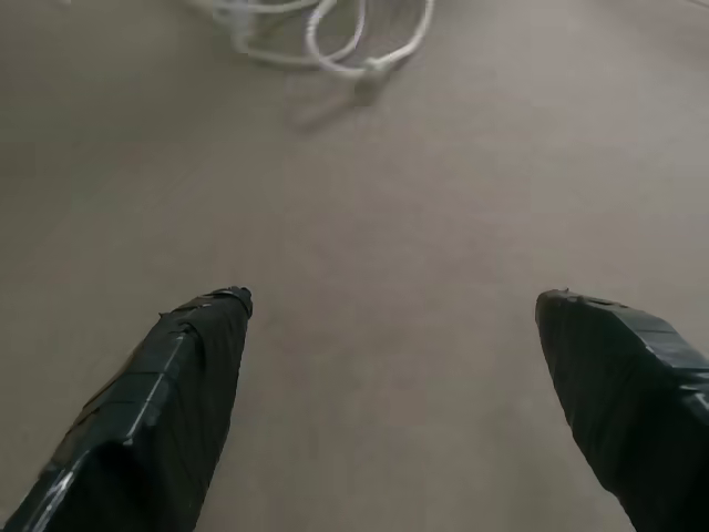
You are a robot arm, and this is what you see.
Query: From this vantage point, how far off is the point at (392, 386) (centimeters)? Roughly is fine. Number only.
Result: 12
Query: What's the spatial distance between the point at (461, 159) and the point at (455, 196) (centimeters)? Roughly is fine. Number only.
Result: 2
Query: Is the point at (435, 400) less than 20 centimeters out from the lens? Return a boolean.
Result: true
